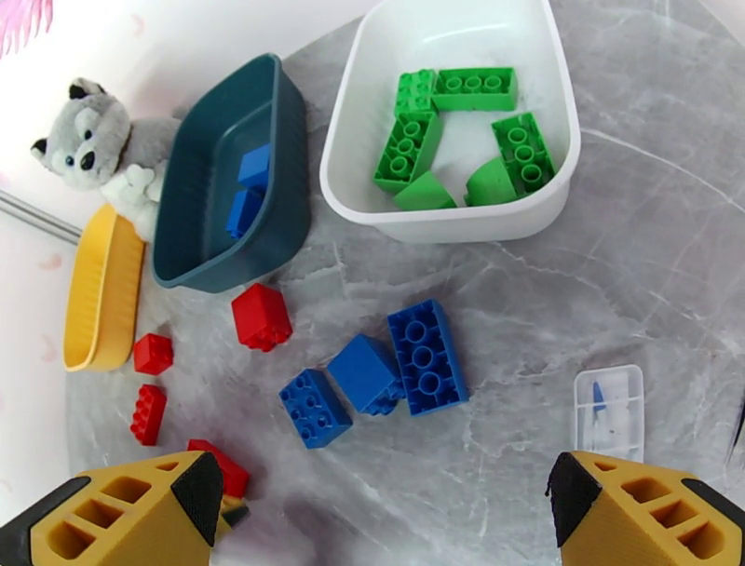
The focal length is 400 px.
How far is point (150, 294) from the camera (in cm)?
42.7
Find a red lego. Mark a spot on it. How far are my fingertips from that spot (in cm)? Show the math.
Where the fingertips would meet: pixel (391, 480), depth ≈ 9.0 cm
Red lego: pixel (260, 311), depth ≈ 28.4 cm
Ahead = object depth − fingertip depth = 28.4 − 9.0 = 19.4 cm
Right of the fingertips ≈ -9.3 cm
Down from the fingertips ≈ -3.0 cm
Straight-line distance = √(ahead² + right² + down²) = √(19.4² + (-9.3)² + (-3.0)²) = 21.7 cm
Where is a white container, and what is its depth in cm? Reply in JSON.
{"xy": [404, 36], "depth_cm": 31.5}
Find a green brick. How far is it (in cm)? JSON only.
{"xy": [484, 89], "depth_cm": 26.6}
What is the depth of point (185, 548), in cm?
6.3
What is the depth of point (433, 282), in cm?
26.2
